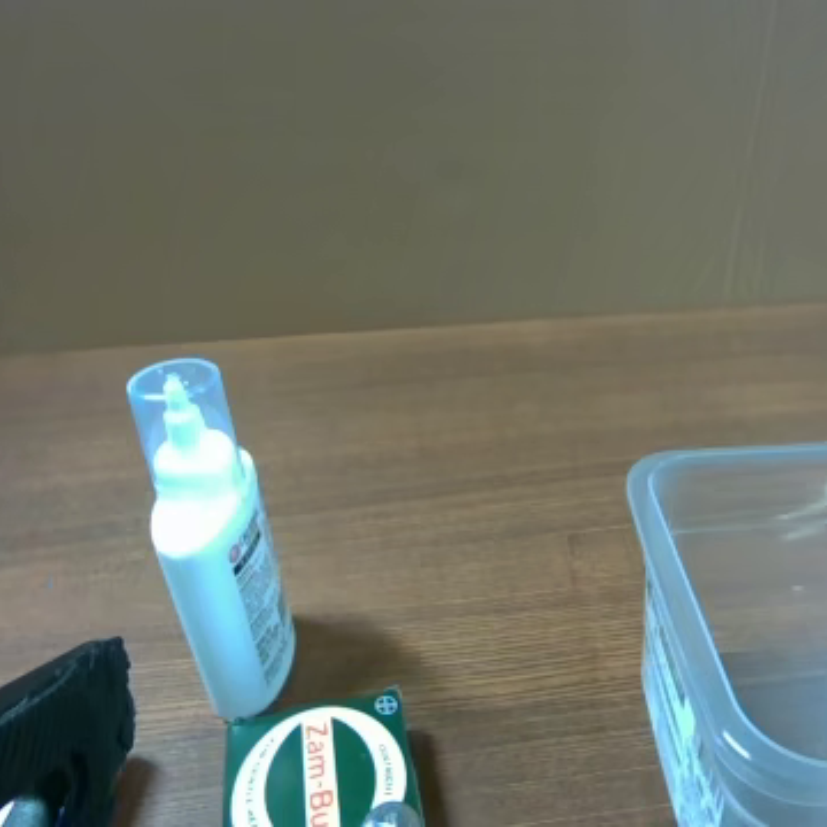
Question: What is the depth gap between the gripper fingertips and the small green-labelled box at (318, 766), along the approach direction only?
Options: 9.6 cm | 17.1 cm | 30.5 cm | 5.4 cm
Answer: 9.6 cm

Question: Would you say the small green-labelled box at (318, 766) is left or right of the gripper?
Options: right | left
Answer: left

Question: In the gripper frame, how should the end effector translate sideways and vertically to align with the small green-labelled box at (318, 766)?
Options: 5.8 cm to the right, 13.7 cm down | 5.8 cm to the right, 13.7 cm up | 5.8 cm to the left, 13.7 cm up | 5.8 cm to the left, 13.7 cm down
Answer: 5.8 cm to the left, 13.7 cm down

